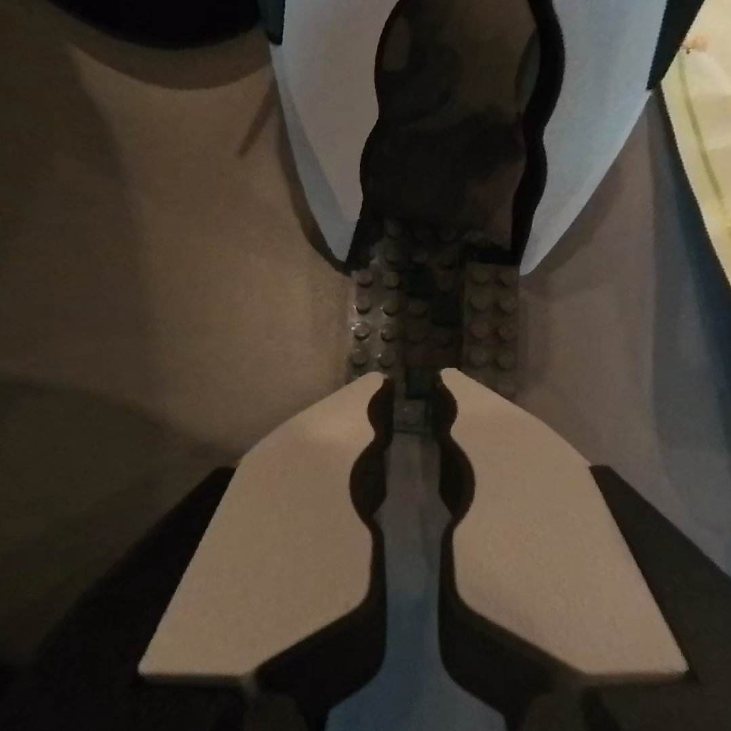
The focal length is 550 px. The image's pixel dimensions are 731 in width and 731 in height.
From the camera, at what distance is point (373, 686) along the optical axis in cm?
14.2

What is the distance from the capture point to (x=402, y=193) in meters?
0.177

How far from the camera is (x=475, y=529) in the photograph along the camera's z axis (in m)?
0.079

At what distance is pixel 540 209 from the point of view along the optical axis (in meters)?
0.147

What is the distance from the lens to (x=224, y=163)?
17.7cm

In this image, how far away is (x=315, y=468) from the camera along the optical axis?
0.312 feet

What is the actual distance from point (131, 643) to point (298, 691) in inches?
0.83

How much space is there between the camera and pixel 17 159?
0.174 metres

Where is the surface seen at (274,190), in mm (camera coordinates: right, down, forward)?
(-26, -52, 175)

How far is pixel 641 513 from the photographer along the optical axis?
0.080m

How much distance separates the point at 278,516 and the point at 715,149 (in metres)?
0.187

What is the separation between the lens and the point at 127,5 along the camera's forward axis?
17.7 centimetres

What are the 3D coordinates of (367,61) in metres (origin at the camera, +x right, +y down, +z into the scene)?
(0.002, -0.067, 0.130)

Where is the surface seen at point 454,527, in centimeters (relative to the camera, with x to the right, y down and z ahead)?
(1.4, 2.5, 8.0)
